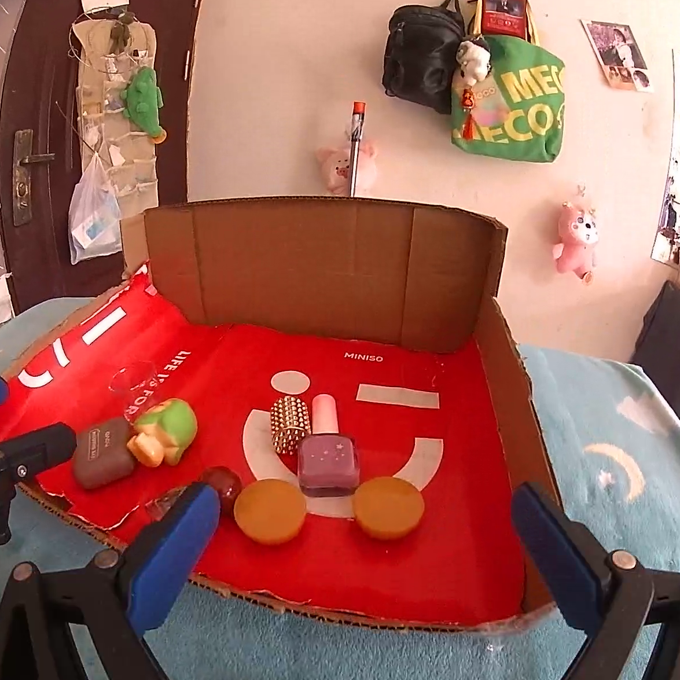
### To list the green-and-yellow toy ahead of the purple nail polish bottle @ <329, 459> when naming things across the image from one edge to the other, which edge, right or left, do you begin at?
left

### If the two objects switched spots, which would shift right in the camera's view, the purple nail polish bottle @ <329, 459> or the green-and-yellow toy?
the green-and-yellow toy

